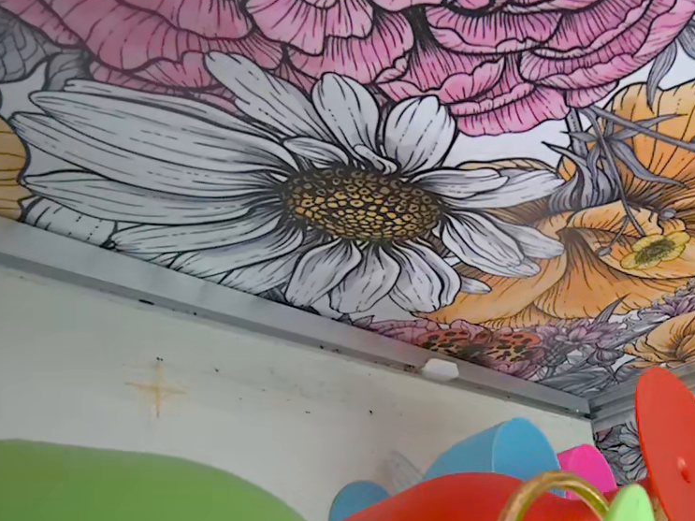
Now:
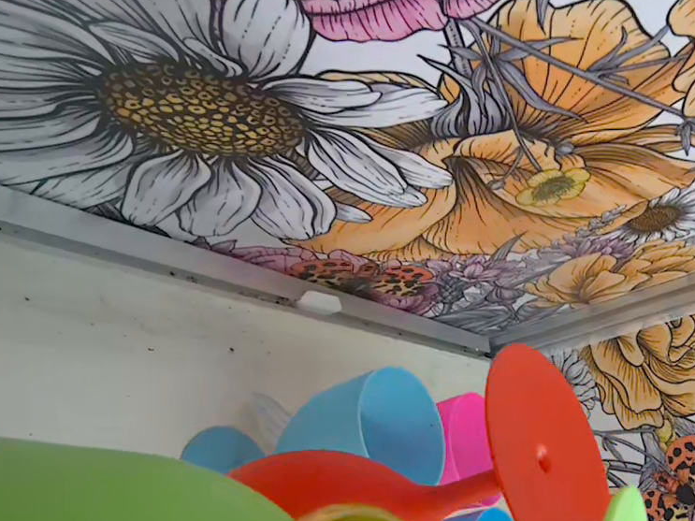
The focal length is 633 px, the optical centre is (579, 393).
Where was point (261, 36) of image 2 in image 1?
[415, 137]
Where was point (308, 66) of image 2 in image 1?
[450, 159]
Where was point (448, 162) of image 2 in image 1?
[561, 233]
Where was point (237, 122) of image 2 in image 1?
[387, 211]
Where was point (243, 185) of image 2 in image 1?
[386, 266]
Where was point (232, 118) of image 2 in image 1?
[384, 208]
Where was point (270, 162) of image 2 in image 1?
[410, 244]
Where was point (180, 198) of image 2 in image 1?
[334, 280]
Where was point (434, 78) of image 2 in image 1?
[554, 160]
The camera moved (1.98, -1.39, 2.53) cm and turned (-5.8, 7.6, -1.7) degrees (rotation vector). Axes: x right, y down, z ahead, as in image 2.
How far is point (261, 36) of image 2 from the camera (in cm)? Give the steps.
Match in image 1: (415, 137)
Lens distortion: small, but non-square pixels can throw off triangulation
Depth ~ 32.4 cm
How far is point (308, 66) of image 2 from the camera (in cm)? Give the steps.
Match in image 1: (450, 159)
Lens distortion: small, but non-square pixels can throw off triangulation
Depth ~ 34.8 cm
